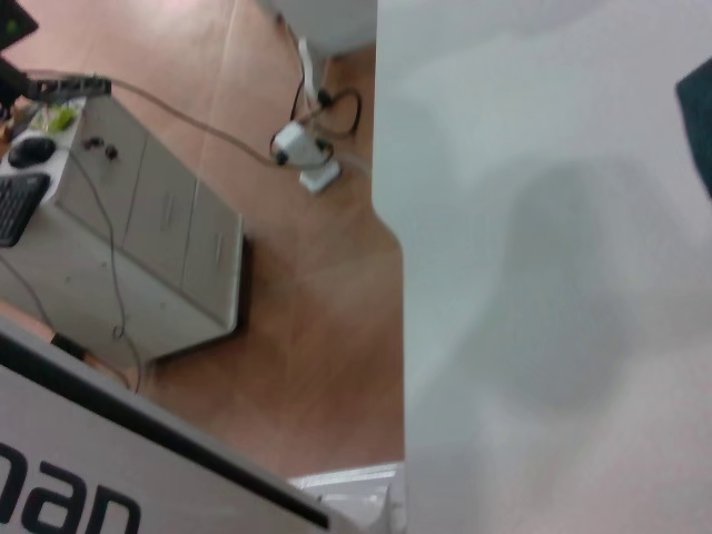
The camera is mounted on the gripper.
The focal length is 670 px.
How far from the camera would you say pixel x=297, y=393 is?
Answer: It's 1.37 meters away.
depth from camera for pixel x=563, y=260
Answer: Roughly 0.40 meters.
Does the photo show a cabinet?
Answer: Yes
